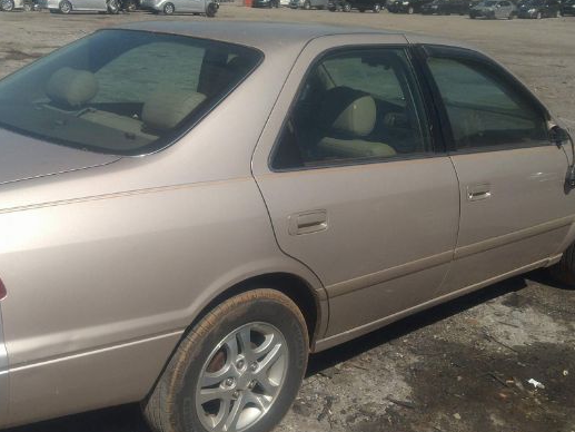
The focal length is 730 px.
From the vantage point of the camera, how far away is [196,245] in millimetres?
2509

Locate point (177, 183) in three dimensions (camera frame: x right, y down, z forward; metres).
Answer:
(-0.38, -0.11, 2.53)

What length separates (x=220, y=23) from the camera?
11.4 ft

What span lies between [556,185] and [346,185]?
176cm

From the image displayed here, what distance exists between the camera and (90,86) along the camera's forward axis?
3252 millimetres

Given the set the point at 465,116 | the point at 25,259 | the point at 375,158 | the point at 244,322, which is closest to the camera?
the point at 25,259

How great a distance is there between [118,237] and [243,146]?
26.0 inches

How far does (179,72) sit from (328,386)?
5.36ft

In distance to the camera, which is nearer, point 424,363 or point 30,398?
point 30,398

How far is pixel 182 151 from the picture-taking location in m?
2.61

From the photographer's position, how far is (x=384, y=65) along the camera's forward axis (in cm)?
354

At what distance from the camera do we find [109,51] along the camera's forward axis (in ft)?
11.5

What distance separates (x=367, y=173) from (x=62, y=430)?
171 centimetres

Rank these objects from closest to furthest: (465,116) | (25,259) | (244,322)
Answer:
(25,259) < (244,322) < (465,116)

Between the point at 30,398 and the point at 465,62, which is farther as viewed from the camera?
the point at 465,62

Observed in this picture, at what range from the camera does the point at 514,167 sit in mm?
3951

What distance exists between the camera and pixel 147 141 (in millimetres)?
2666

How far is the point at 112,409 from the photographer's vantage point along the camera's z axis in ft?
10.5

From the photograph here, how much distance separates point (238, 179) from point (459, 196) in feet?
4.44

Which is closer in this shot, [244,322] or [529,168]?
[244,322]

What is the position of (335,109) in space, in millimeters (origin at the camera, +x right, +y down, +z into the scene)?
(205, -463, 3266)

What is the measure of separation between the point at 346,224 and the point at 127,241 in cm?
103

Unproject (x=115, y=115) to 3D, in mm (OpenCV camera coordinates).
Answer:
(-718, -420, 3014)
